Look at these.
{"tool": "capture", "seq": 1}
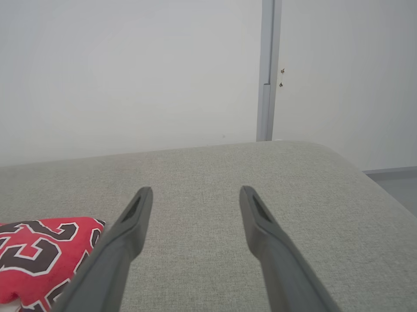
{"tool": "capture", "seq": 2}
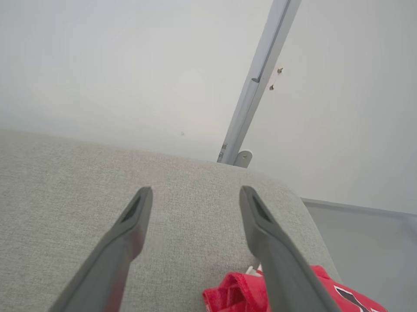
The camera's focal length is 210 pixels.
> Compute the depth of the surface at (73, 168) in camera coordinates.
approx. 0.277 meters
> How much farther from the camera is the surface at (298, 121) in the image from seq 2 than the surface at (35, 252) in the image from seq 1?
0.430 meters
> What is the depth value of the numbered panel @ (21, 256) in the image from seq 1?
approx. 0.160 meters
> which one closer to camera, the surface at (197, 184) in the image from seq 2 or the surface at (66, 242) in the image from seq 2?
the surface at (66, 242) in the image from seq 2
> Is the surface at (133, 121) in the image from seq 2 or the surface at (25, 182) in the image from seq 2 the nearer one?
the surface at (25, 182) in the image from seq 2
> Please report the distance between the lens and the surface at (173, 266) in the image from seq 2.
approx. 0.207 meters
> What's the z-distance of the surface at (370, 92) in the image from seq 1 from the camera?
approx. 0.742 meters
